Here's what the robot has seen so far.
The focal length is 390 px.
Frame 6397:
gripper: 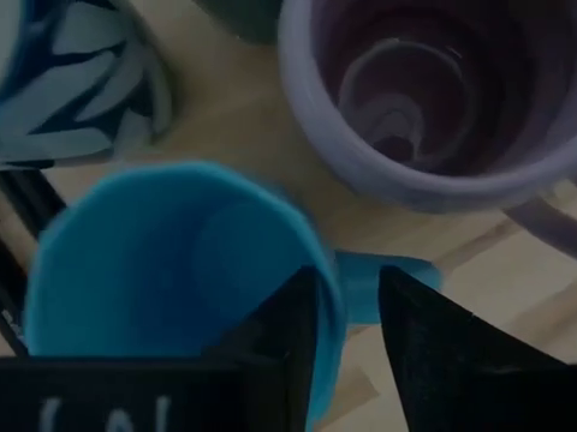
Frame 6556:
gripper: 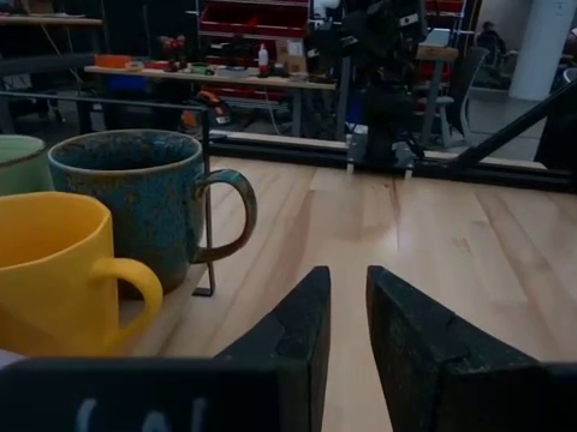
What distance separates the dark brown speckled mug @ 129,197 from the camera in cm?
Around 25.2 centimeters
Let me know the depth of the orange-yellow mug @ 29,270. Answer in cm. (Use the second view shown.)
Around 18.4 centimeters
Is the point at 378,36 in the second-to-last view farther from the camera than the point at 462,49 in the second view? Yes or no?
No
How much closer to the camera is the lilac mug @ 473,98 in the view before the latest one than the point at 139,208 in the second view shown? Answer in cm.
7.9 centimeters
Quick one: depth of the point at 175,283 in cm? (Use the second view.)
Around 31.0 centimeters
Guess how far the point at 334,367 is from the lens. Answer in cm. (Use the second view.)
Around 30.9 centimeters
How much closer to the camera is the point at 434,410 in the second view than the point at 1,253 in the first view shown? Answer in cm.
19.5 centimeters
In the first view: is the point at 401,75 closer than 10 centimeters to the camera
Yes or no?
No
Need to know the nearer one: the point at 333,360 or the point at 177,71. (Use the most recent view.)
The point at 333,360
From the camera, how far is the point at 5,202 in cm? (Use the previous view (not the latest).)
Around 26.0 centimeters
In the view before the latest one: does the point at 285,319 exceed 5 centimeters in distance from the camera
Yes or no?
Yes
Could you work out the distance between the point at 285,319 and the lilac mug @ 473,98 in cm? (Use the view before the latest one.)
Around 15.7 centimeters
